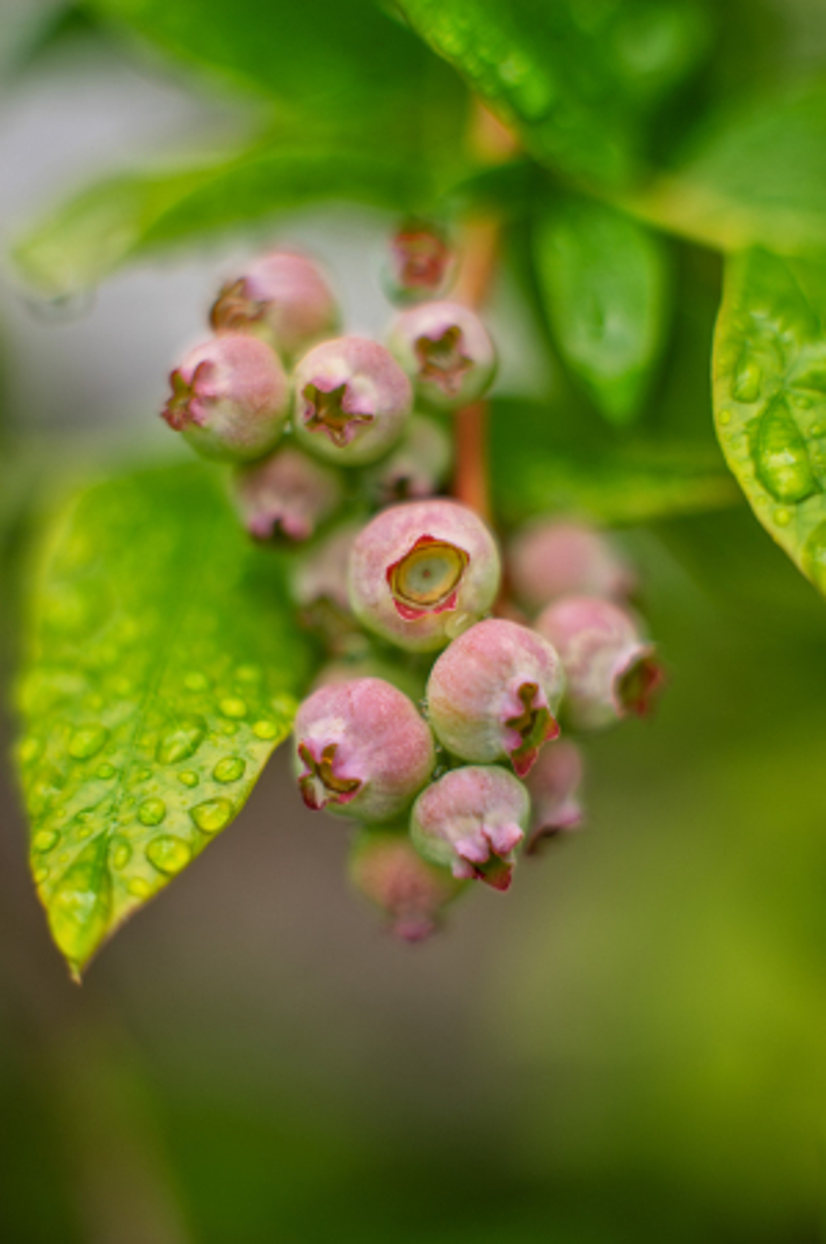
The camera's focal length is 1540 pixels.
* **length of the cluster of unripe blueberry near (413, 581):** 4.8 centimetres
* **grip width for the green leaf near (145, 695):** 2.0 centimetres
* **the cluster of unripe blueberry near (413, 581) camera range:** 10.9 centimetres
* **the green leaf near (145, 695) z distance from camera:** 11.5 centimetres
